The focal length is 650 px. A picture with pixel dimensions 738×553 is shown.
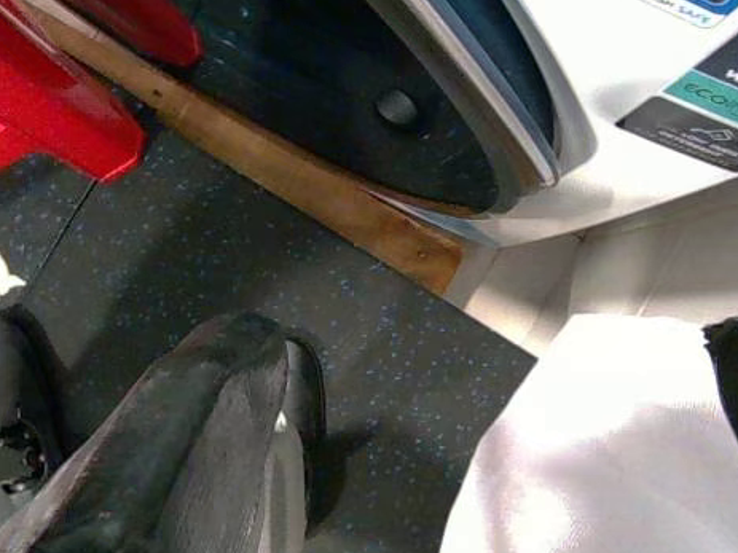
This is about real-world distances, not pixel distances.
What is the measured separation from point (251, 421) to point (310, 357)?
54.9cm

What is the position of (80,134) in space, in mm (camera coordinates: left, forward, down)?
(239, 545, -117)

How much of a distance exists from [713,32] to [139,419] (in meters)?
0.169

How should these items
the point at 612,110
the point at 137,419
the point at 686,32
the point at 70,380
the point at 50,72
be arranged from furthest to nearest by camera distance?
the point at 70,380, the point at 50,72, the point at 612,110, the point at 686,32, the point at 137,419

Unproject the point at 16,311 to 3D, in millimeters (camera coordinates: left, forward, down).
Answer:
(335, 622, 34)

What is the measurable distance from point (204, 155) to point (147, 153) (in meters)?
0.054

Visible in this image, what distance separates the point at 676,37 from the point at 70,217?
0.582 m

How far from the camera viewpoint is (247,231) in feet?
2.076

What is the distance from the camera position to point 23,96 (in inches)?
18.01

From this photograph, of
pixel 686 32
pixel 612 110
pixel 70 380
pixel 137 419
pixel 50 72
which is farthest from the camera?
pixel 70 380

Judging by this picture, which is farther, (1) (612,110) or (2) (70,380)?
(2) (70,380)

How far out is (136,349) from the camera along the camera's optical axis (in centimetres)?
62.7

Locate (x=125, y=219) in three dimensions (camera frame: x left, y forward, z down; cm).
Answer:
(23.3, 62.6, -5.5)

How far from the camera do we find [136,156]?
62.0 centimetres

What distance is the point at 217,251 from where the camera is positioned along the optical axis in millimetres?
631

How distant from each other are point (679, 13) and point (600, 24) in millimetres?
23

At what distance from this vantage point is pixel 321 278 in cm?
63.6

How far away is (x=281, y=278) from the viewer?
0.634m

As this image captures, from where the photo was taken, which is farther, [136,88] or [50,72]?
[136,88]

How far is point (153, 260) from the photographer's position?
628 millimetres

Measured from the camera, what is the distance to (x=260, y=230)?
63.3 centimetres

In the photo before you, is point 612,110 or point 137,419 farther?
point 612,110
